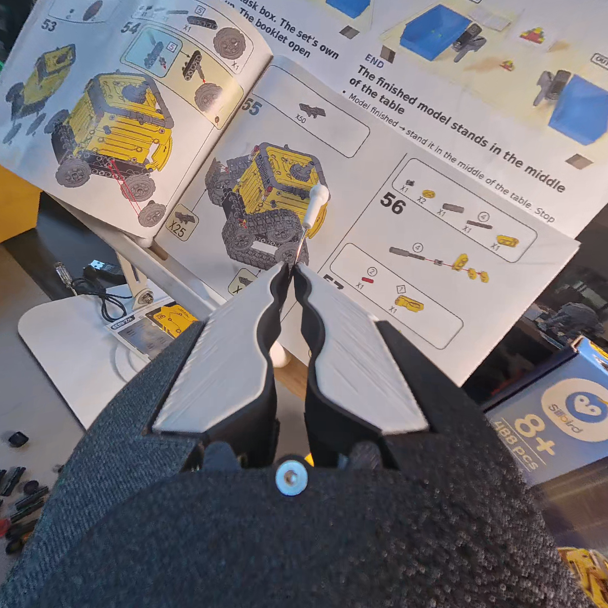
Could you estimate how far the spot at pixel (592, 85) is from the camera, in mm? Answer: 134 mm
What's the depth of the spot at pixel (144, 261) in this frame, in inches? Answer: 6.2 in
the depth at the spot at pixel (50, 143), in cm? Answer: 13.6 cm
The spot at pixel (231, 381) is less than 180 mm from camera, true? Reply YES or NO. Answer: YES
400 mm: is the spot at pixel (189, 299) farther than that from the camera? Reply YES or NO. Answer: NO
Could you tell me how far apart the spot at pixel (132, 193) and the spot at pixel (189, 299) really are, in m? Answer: 0.063 m
